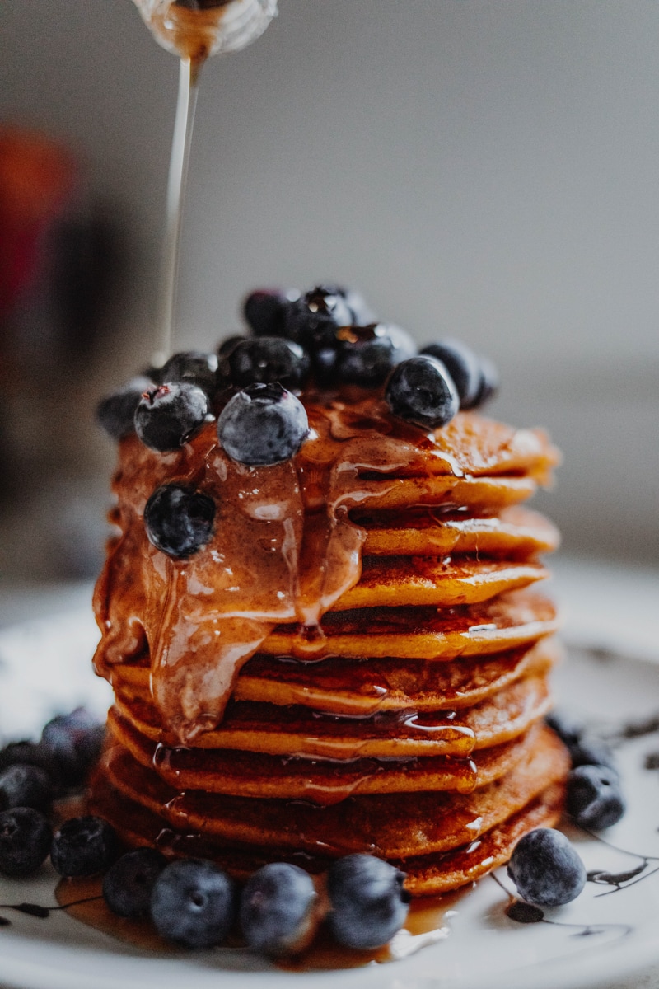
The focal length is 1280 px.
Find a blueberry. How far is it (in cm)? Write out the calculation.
Position in the image: (366, 901)
Edges: (361, 855), (371, 949)
Size in the image = √((371 - 361)² + (949 - 855)²) = 95 px
Actual size ≈ 1.6 cm
Distance = focal length · actual size / size in the image = 1280 · 1.6 / 95 = 21.6 cm
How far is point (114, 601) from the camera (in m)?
0.251
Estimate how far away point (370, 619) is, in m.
0.242
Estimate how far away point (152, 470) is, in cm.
24.7
